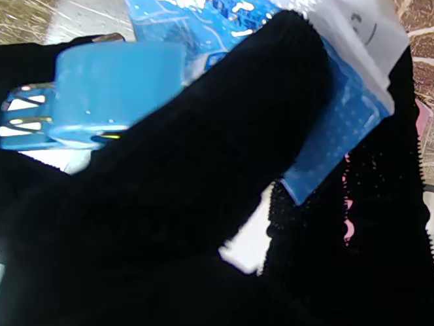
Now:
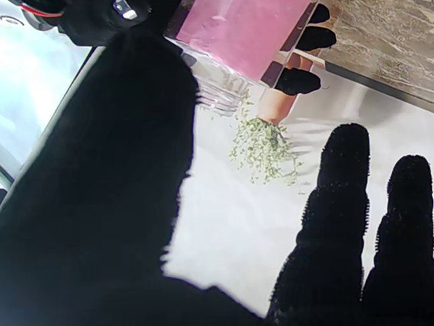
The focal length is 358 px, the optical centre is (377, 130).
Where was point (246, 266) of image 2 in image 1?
out of view
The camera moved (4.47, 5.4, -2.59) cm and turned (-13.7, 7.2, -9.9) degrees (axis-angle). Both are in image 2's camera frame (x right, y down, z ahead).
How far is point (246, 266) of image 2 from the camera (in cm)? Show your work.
Same point in image 1: out of view, so can't triangulate
Depth by eye ~ 71.7 cm
